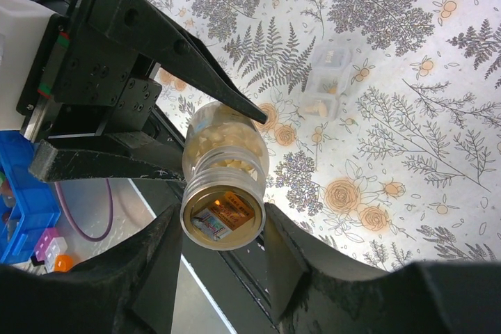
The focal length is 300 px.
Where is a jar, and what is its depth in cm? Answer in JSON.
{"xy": [225, 153], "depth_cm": 15.1}
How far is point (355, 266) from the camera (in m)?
0.073
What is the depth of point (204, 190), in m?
0.131
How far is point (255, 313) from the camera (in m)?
0.410
